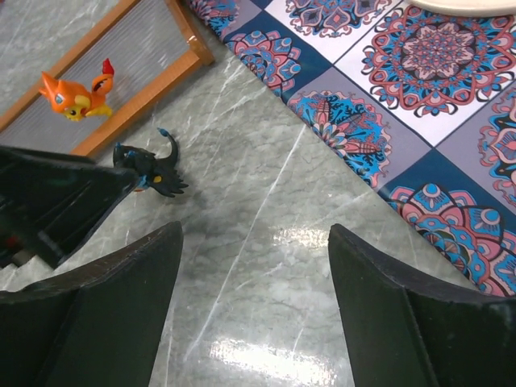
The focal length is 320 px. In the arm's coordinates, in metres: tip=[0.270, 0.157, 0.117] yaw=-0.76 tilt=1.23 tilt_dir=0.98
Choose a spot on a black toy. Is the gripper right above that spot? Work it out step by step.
Black toy: at (158, 173)
Going straight down, the gripper lands at: (320, 256)
Offset right in the image: about -0.138 m
Offset up in the image: about 0.077 m
Image right, in the arm's axes = (cos(yaw), sin(yaw)) = (cos(-0.76), sin(-0.76)) = (0.725, -0.689)
Image up, in the arm's axes = (-sin(yaw), cos(yaw)) = (0.689, 0.725)
Move = offset right * image right + offset up * image up = -0.138 * (0.725, -0.689) + 0.077 * (0.689, 0.725) = (-0.047, 0.151) m
New position = tip + move = (0.270, 0.157) + (-0.047, 0.151) = (0.223, 0.308) m
Length of the move = sqrt((-0.047)^2 + 0.151^2) = 0.158 m
Lined up (within 0.02 m)? 0.158 >= 0.02, so no
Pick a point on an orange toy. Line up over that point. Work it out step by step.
Orange toy: at (70, 100)
Going straight down, the gripper lands at: (320, 256)
Offset right in the image: about -0.231 m
Offset up in the image: about 0.159 m
Image right, in the arm's axes = (cos(yaw), sin(yaw)) = (cos(-0.76), sin(-0.76)) = (0.725, -0.689)
Image up, in the arm's axes = (-sin(yaw), cos(yaw)) = (0.689, 0.725)
Move = offset right * image right + offset up * image up = -0.231 * (0.725, -0.689) + 0.159 * (0.689, 0.725) = (-0.058, 0.274) m
New position = tip + move = (0.270, 0.157) + (-0.058, 0.274) = (0.212, 0.431) m
Length of the move = sqrt((-0.058)^2 + 0.274^2) = 0.280 m
Lined up before the move (within 0.02 m)? 0.280 >= 0.02, so no
